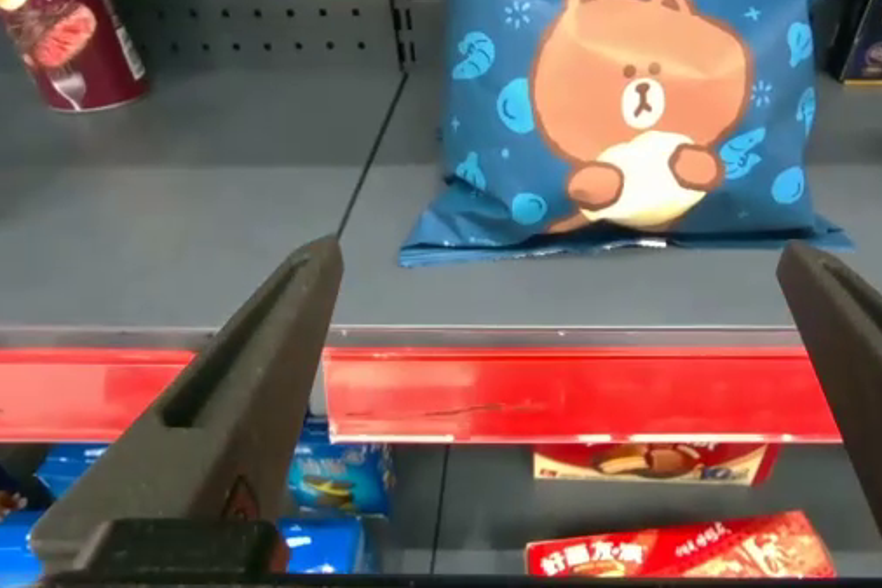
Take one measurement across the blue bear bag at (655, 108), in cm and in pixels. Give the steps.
Physical size: about 15.9 cm
Edges: (446, 112), (815, 105)
Size in the image = sqrt((815 - 446)^2 + (112 - 105)^2) = 369 px
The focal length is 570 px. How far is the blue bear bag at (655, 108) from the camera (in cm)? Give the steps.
Depth = focal length * physical size / size in the image = 570 * 15.9 / 369 = 24.6 cm
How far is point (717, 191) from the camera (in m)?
0.241
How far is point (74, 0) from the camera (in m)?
0.342
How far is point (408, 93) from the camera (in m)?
0.401
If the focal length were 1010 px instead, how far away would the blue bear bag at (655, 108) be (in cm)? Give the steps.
Depth = focal length * physical size / size in the image = 1010 * 15.9 / 369 = 43.5 cm
